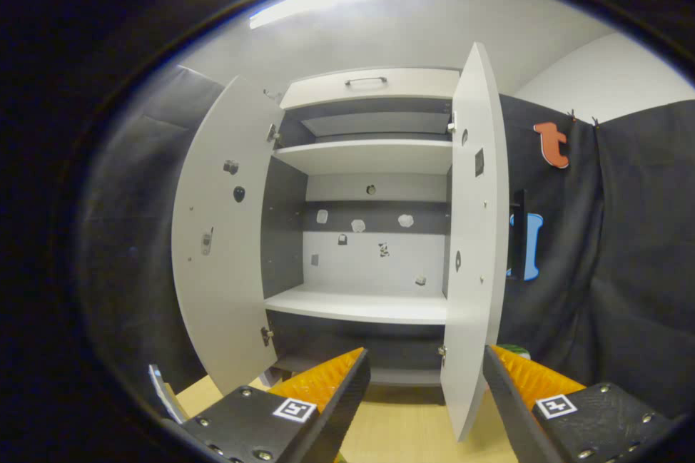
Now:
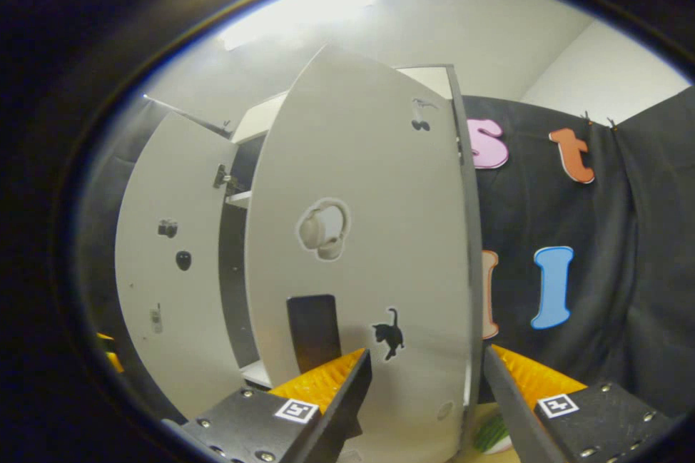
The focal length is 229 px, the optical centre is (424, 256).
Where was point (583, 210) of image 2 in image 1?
[554, 189]
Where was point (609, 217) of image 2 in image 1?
[577, 197]
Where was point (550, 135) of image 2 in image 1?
[534, 127]
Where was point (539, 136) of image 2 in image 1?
[524, 126]
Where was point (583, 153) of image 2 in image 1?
[561, 143]
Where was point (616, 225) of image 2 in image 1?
[583, 205]
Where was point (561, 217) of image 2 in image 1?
[535, 192]
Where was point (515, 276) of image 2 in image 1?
hidden
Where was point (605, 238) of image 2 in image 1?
[572, 214]
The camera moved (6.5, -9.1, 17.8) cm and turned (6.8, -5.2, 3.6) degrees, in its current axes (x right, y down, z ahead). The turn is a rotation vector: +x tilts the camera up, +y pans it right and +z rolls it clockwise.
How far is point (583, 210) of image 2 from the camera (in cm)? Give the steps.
Match in image 1: (554, 189)
Lens distortion: too large to triangulate
Depth ≈ 69.7 cm
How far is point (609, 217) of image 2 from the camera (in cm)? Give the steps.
Match in image 1: (577, 197)
Lens distortion: too large to triangulate
Depth ≈ 68.8 cm
